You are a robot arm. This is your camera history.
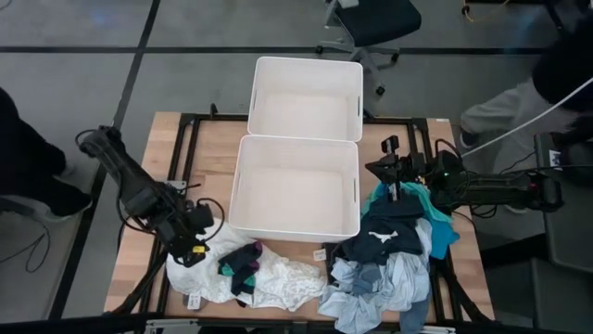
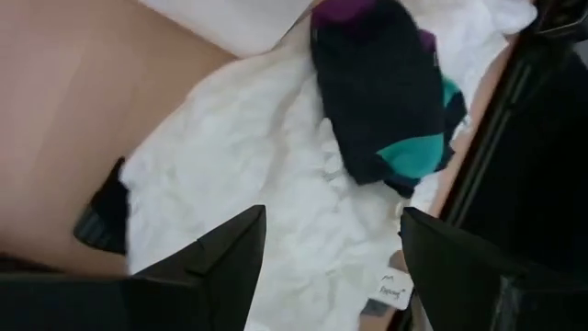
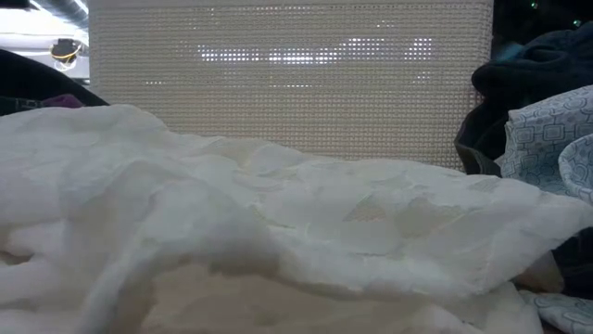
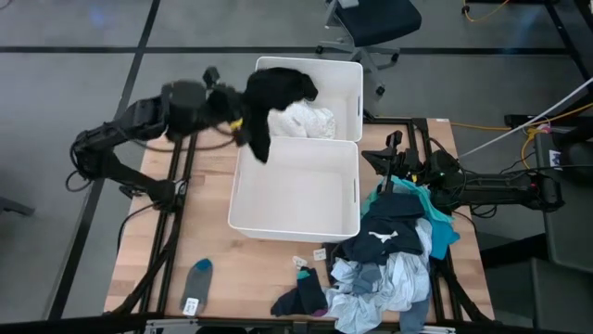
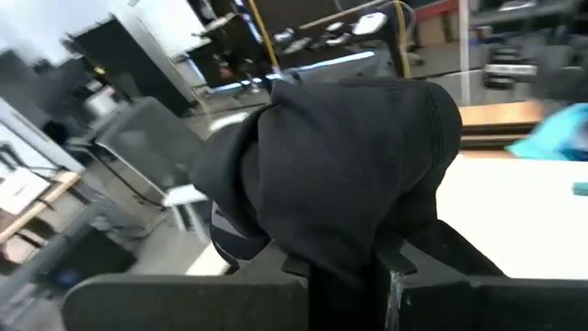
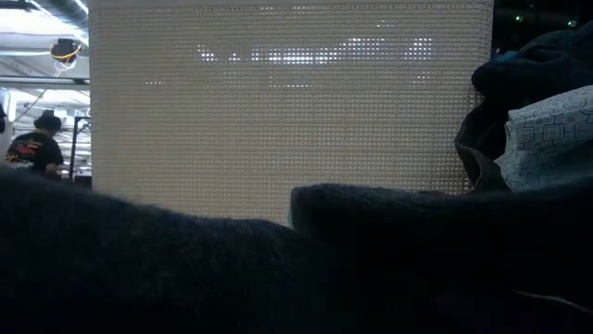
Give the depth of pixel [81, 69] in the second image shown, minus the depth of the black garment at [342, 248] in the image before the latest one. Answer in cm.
16.1 cm
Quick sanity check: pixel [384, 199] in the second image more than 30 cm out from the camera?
no
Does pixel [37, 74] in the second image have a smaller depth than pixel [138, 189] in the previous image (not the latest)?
yes
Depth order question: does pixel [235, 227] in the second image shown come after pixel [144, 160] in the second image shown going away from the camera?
no
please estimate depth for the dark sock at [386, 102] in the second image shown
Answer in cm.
approximately 21.5 cm
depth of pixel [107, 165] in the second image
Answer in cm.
approximately 24.7 cm
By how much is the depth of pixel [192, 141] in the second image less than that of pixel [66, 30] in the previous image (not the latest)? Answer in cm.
295.6 cm
